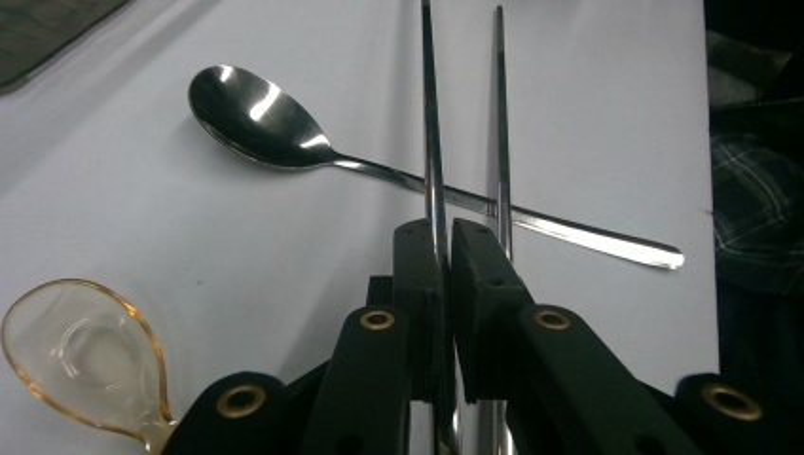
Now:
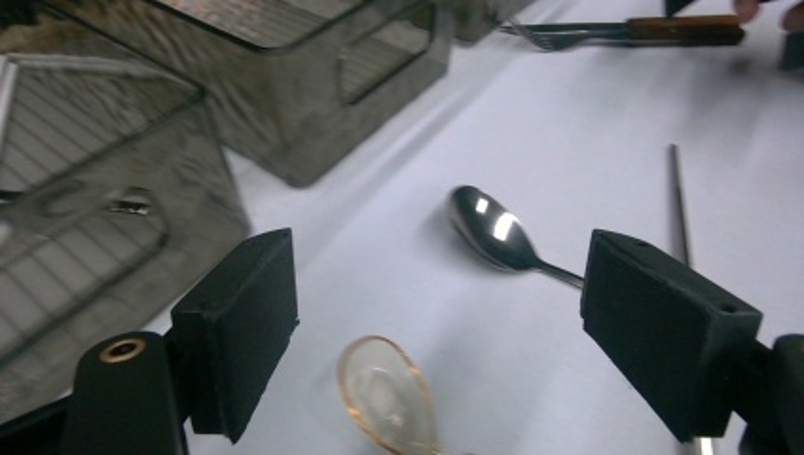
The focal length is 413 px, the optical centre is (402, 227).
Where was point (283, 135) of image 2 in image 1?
out of view
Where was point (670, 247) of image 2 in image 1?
[488, 121]
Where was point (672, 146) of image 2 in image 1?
[499, 8]
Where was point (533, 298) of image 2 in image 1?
[323, 199]
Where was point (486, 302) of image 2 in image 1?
[261, 212]
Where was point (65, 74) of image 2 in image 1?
out of view
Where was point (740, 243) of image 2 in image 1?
[562, 107]
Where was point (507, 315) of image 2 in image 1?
[287, 224]
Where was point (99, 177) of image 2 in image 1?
out of view
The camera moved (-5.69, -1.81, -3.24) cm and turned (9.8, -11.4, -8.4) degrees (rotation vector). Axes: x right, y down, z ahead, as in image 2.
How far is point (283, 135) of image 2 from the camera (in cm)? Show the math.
Same point in image 1: out of view, so can't triangulate
Depth ≈ 19.0 cm
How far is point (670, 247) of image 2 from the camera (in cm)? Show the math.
Same point in image 1: (488, 121)
Lens distortion: small
Corrected for the turn = (488, 121) rotated by (-9.8, 11.4, 8.4) degrees = (585, 210)
Parallax in x = 585 - 670 = -85 px
Pixels from centre = 585 - 402 = 183 px
Depth = (focal length · move right - pixels from centre · move ahead) / parallax = (413 · (-5.69) - 183 · (-3.24)) / (-85) = (-2349.97 - (-592.92)) / (-85) = -1757.05 / (-85) = 20.7 cm
